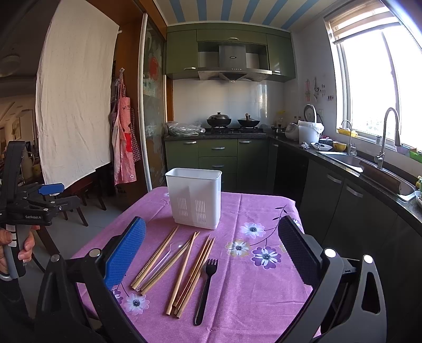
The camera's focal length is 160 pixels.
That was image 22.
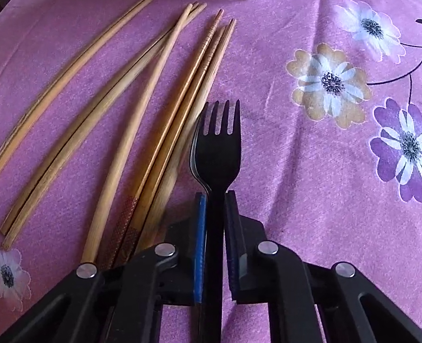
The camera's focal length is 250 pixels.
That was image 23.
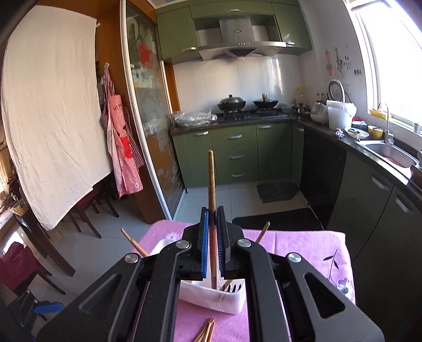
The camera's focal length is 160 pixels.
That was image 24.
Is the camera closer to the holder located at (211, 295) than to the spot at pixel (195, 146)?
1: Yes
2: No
1

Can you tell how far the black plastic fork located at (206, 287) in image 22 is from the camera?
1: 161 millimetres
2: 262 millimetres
2

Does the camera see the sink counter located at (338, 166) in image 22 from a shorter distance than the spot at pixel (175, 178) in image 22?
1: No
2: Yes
1

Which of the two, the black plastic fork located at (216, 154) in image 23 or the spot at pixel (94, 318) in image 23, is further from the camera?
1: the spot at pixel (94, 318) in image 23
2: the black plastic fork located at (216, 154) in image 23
2

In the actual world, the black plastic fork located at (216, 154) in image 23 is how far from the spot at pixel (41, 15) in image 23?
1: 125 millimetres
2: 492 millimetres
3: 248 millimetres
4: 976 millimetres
3

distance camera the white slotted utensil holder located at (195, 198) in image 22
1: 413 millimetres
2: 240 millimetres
1

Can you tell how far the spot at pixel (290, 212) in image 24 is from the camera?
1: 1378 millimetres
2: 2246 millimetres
1

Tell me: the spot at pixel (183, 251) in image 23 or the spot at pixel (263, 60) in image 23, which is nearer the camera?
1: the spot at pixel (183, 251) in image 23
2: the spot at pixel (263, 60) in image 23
1

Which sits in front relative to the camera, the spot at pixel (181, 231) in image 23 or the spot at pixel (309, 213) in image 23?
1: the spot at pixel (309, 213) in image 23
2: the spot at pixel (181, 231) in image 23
2

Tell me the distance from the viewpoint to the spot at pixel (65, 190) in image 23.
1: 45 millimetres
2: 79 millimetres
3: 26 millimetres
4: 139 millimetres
4

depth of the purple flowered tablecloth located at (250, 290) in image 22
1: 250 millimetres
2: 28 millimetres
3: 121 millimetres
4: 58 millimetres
1

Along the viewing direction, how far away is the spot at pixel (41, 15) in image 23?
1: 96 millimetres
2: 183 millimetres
2

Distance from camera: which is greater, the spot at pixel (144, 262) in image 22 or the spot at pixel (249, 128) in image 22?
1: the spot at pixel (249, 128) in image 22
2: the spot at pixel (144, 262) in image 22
1

